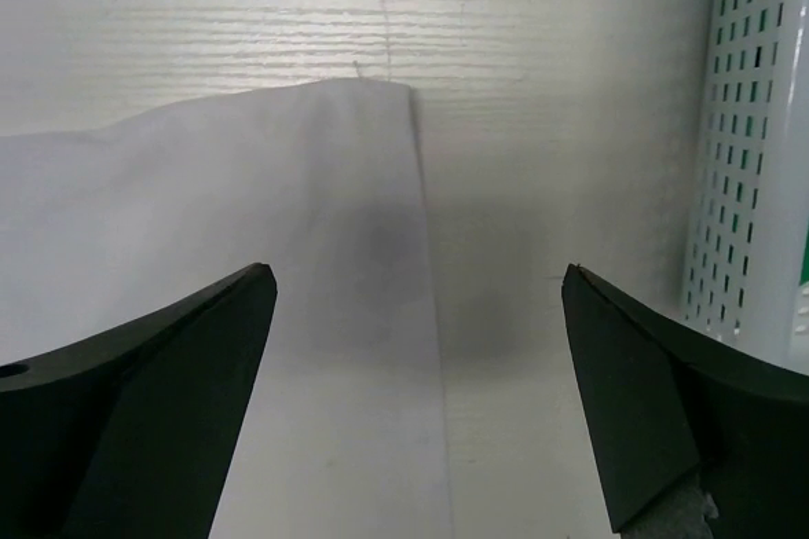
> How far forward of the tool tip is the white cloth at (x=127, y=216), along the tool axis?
5.5 cm
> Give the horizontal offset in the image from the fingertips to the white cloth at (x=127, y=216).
left by 12.1 cm
